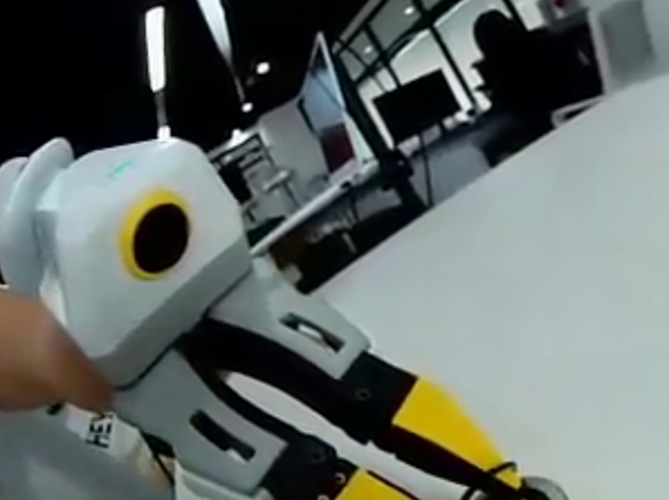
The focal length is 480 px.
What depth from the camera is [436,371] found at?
28.2cm

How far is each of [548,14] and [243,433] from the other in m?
2.74

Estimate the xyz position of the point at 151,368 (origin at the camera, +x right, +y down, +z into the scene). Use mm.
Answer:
(-67, 40, 158)

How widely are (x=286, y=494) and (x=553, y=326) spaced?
0.19 metres

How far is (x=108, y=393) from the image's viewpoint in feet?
0.53

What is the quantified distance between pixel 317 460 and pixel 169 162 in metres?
0.10

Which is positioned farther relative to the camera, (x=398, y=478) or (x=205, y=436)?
(x=398, y=478)

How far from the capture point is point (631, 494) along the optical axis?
4.67 inches

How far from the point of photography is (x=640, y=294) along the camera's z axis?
21.7cm

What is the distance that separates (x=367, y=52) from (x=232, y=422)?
16.216 feet

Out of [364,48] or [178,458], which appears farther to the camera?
[364,48]

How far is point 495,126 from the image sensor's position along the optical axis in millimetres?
2040

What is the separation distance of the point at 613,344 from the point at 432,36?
14.003 ft

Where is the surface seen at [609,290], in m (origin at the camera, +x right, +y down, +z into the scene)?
(0.159, 0.024, 0.243)

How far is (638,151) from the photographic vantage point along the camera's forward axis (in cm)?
45.0

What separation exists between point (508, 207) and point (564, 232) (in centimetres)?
17.4

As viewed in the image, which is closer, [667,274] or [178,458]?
[178,458]

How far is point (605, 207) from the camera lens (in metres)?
0.36

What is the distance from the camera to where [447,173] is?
82.97 inches

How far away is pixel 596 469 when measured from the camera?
139 mm

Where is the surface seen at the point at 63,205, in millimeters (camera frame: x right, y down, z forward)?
(-88, -14, 134)

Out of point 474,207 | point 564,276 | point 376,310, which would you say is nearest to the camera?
point 564,276

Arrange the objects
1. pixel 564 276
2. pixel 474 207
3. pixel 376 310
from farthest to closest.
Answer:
pixel 474 207 → pixel 376 310 → pixel 564 276
